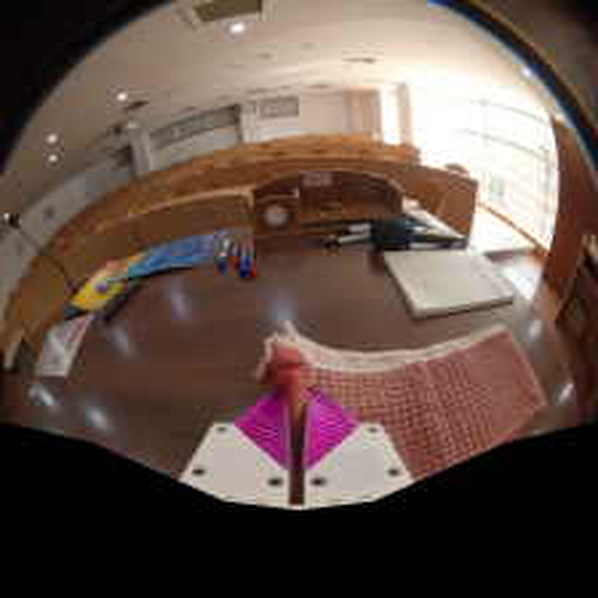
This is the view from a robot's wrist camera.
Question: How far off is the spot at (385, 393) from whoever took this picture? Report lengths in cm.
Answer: about 21.6 cm

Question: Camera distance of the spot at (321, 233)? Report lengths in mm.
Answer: about 560 mm

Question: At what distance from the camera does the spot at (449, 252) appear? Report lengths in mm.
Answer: about 436 mm

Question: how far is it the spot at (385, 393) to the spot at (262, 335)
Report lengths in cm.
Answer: about 18.6 cm

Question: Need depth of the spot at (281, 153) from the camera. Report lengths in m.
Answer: about 3.162 m

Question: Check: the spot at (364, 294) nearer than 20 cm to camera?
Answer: no

